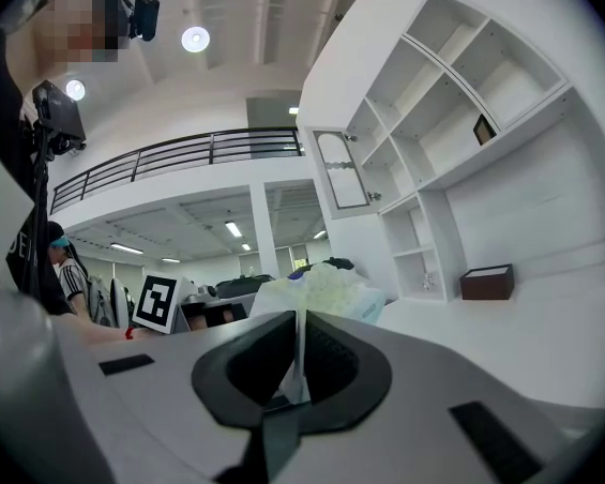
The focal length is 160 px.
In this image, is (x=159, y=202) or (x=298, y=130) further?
(x=298, y=130)

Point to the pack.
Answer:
(321,291)

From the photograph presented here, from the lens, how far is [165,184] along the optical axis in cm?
187.5

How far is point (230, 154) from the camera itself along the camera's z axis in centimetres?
232.9

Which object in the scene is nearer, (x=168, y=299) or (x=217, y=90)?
(x=168, y=299)

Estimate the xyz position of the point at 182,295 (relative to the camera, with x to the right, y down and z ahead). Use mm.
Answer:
(-136, 63, 155)

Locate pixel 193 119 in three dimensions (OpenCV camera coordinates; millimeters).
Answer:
(-2209, -2453, 2345)

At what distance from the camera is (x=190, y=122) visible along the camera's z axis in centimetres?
231.6

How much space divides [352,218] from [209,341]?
1.64 meters

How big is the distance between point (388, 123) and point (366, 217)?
0.82 m

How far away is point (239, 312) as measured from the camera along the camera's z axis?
170 millimetres

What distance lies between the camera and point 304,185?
2523 mm

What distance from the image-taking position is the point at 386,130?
66.1 cm

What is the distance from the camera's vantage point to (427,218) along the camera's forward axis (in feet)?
1.92

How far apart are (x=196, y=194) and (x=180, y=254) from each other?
3.82m

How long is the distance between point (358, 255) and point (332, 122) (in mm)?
1412

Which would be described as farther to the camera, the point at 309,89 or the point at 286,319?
the point at 309,89

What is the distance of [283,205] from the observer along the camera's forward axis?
11.145 feet
